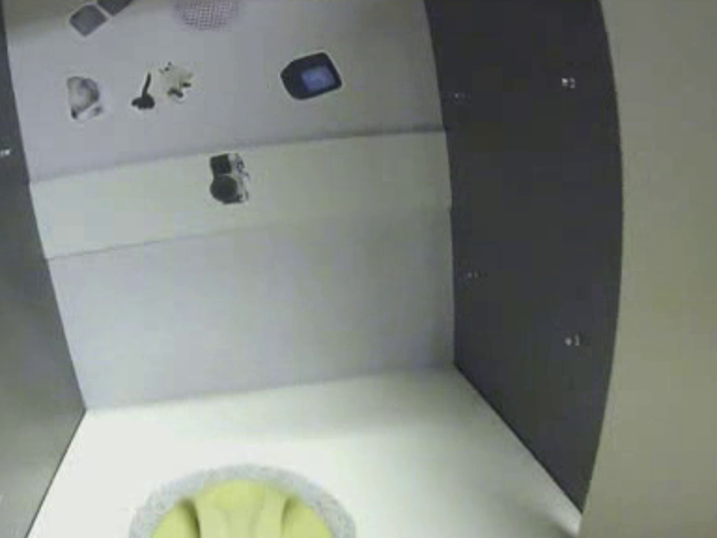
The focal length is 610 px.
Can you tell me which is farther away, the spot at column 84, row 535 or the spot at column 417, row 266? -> Between the spot at column 84, row 535 and the spot at column 417, row 266, the object deeper in the scene is the spot at column 417, row 266.
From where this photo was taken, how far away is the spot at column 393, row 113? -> From the lens, the spot at column 393, row 113 is about 514 millimetres away.
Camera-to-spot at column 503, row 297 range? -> Measured from the camera, the spot at column 503, row 297 is 454 millimetres away.
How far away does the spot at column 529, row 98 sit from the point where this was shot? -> The spot at column 529, row 98 has a depth from the camera of 359 millimetres.
